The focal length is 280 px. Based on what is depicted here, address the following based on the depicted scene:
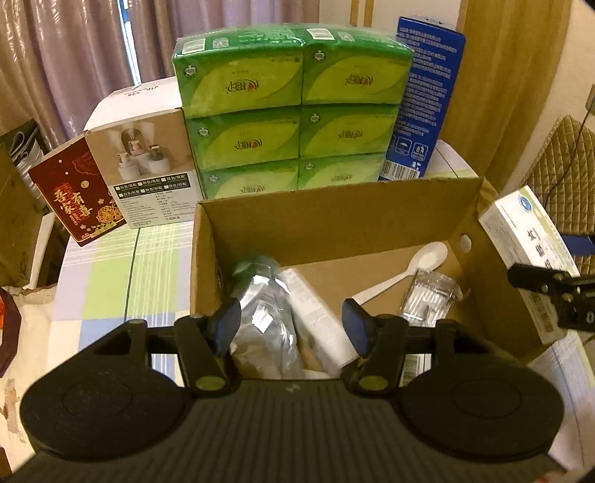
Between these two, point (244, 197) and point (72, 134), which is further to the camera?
point (72, 134)

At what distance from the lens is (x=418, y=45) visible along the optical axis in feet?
0.873

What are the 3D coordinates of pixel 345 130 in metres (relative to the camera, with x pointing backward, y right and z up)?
(-0.338, 0.063, 0.143)

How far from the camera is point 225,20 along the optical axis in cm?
86.1

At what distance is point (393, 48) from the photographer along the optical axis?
0.250 m

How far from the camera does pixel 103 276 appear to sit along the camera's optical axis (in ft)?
1.087

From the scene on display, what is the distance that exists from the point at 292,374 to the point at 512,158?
99.2 cm

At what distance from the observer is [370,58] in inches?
10.08

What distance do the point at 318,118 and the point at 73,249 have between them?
43.2 cm

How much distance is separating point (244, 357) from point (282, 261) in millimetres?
136

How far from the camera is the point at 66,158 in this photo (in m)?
0.249

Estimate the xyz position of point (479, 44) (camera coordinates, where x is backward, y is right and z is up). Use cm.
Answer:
(-38.0, 38.9, 41.2)

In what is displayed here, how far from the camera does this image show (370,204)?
11.32 inches

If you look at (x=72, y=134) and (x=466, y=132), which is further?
(x=72, y=134)

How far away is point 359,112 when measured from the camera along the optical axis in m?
0.318

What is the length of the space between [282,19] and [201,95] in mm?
1031

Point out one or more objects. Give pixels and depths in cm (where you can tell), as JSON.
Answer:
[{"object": "tablecloth", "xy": [122, 275], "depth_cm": 33.6}, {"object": "clear packet", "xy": [432, 297]}, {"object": "blue milk carton", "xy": [425, 96], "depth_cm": 31.8}, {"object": "white carton", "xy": [317, 312], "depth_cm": 26.4}, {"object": "open cardboard box", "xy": [335, 222], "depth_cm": 30.1}, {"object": "quilted chair", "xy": [560, 158]}]

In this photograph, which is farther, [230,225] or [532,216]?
[230,225]
